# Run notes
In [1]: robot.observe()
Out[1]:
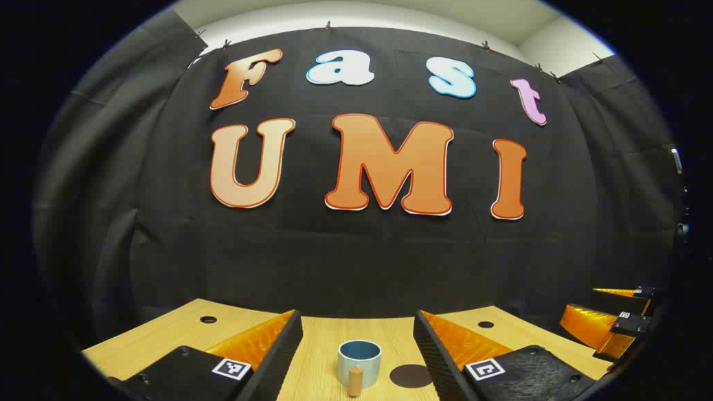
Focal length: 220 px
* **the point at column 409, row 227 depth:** 63.6 cm
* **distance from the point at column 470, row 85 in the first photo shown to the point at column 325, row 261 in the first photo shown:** 91.0 cm
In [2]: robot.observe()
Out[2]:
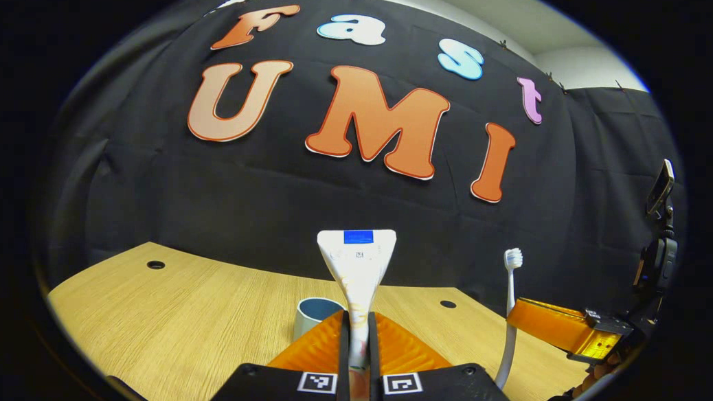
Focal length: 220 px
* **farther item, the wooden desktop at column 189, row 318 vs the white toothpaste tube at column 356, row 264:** the wooden desktop
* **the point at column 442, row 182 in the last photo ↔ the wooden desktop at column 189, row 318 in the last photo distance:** 77.8 cm
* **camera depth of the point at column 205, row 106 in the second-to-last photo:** 65.9 cm
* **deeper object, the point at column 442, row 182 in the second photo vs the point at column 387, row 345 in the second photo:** the point at column 442, row 182 in the second photo
